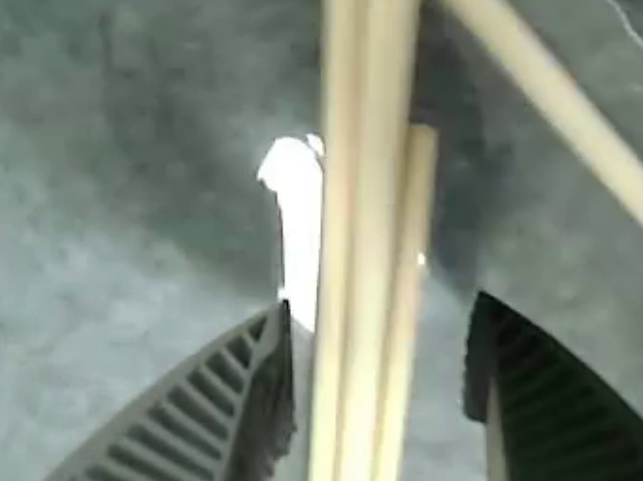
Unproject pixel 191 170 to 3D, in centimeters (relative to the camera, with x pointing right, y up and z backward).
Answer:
(-1.8, 1.0, -11.8)

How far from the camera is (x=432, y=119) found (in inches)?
4.58

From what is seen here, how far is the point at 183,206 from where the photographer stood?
12.1cm

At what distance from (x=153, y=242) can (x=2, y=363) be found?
3.1 centimetres

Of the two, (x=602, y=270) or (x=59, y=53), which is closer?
(x=59, y=53)

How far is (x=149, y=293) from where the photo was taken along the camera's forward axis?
0.128 m

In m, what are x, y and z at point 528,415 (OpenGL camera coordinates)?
(0.025, -0.021, -0.102)

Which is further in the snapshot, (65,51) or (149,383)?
(149,383)

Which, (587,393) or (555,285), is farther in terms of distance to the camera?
(555,285)

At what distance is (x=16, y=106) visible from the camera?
0.112m

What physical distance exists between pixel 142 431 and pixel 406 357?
0.161 feet

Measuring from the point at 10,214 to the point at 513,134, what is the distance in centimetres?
7.1

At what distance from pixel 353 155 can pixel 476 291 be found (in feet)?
0.107

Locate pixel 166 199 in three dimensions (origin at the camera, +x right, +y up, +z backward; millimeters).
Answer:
(-22, 6, -120)

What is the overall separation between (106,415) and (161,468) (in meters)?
0.049

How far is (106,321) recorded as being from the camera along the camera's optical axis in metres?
0.130

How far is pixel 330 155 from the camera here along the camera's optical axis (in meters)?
0.116

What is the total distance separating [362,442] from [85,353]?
4.6 cm

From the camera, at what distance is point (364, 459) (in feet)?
0.465

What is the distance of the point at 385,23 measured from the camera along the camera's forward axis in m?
0.104

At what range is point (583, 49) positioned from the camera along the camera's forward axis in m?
0.112
